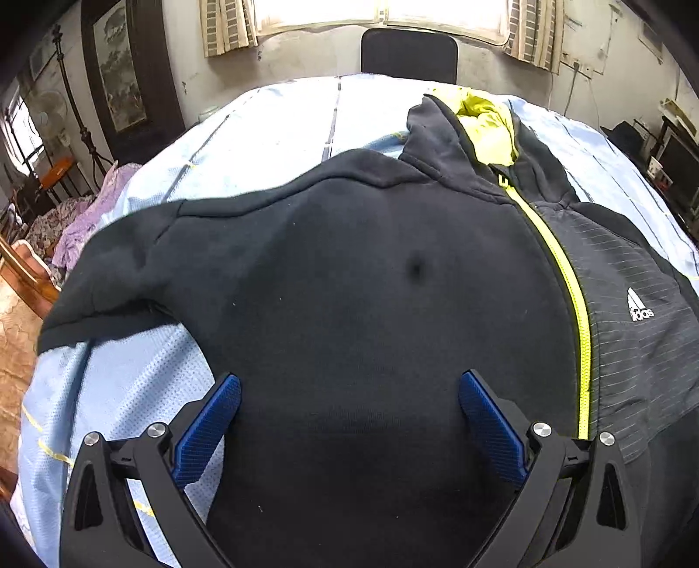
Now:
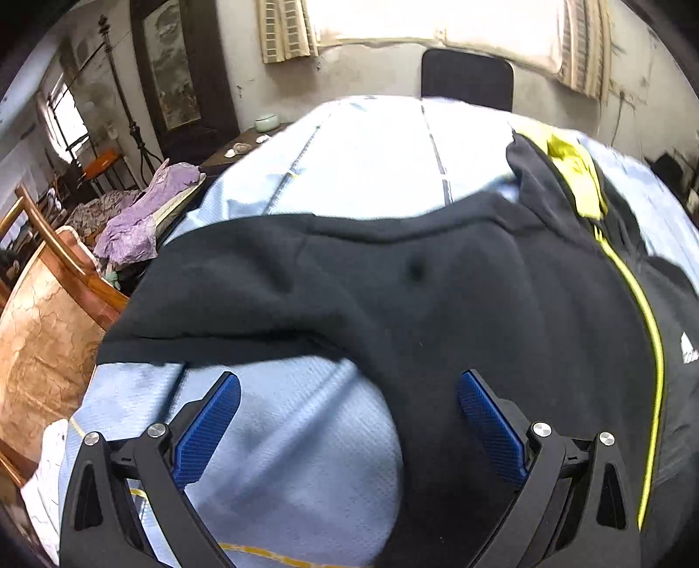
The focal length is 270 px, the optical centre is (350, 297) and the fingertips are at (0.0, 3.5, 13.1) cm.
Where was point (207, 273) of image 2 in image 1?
[100, 261]
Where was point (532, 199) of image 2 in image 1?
[416, 153]
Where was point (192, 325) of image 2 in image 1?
[85, 306]
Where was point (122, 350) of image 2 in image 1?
[50, 337]
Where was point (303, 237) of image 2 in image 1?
[171, 221]
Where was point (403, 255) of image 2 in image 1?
[250, 224]
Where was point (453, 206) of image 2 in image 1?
[312, 170]
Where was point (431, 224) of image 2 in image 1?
[283, 190]
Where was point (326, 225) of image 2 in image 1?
[193, 207]
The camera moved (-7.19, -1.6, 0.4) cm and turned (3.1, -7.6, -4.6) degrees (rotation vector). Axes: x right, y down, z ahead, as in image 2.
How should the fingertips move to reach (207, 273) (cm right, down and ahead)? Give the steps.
Same point in image 1: (100, 261)
Lens distortion: too large to triangulate
Estimated depth ≈ 15.3 cm
Right of the camera ≈ -9.0 cm
Down from the camera ≈ -1.5 cm
From the fingertips = (right, down, depth) - fingertips = (-9.0, -1.5, 15.3) - (0.0, 3.5, 13.1) = (-9.0, -5.0, 2.2) cm
Is that point where the fingertips would close? no
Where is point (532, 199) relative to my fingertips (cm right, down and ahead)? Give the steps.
Same point in image 1: (416, 153)
Lens distortion: too large to triangulate
Estimated depth ≈ 18.8 cm
Right of the camera ≈ 16.1 cm
Down from the camera ≈ -8.6 cm
From the fingertips = (right, down, depth) - fingertips = (16.1, -8.6, 18.8) - (0.0, 3.5, 13.1) = (16.1, -12.1, 5.7) cm
Is that point where the fingertips would close? no
